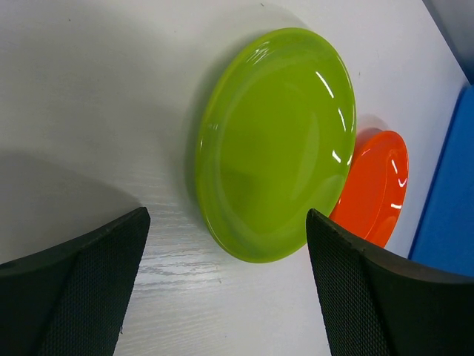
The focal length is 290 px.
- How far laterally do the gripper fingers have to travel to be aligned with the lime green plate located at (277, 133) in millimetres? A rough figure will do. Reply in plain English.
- Roughly 32 millimeters right for the lime green plate located at (277, 133).
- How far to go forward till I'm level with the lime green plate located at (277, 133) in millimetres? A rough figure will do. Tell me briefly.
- 63 millimeters or so.
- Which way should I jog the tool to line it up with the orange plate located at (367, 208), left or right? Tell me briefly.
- I'd say right.
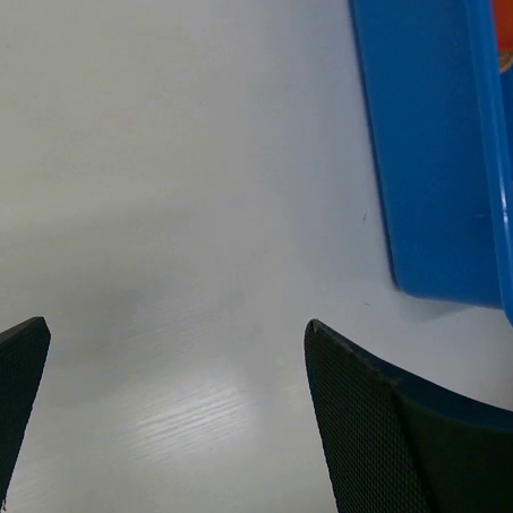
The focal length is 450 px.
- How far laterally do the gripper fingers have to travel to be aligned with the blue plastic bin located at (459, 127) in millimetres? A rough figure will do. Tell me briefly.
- Roughly 242 millimeters right for the blue plastic bin.
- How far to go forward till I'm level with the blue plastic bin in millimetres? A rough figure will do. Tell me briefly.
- 271 millimeters or so.
